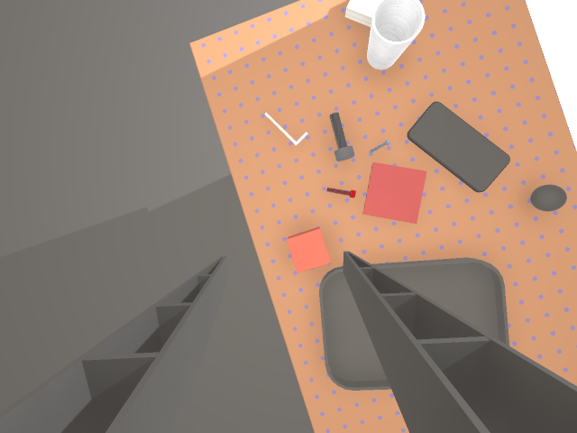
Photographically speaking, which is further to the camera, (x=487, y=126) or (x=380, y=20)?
(x=487, y=126)

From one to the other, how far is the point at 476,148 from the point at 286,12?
0.376 metres

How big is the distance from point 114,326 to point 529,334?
140.9 centimetres

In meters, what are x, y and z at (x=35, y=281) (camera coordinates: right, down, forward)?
(-1.127, 0.291, 1.250)

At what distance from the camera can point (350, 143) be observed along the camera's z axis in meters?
0.457

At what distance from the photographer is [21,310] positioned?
1.257 m

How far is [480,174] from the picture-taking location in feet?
1.423

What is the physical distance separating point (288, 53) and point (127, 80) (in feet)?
3.486

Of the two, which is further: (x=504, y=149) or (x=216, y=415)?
(x=216, y=415)

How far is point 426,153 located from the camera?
0.446m

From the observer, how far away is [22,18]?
124.1cm

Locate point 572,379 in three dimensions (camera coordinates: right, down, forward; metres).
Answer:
(0.439, 0.252, 0.434)

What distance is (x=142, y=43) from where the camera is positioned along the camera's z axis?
1198mm

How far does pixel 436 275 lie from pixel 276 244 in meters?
0.261

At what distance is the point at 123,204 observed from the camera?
3.981 feet

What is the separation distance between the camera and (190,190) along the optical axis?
1.189 m

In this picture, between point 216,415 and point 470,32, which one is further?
point 216,415
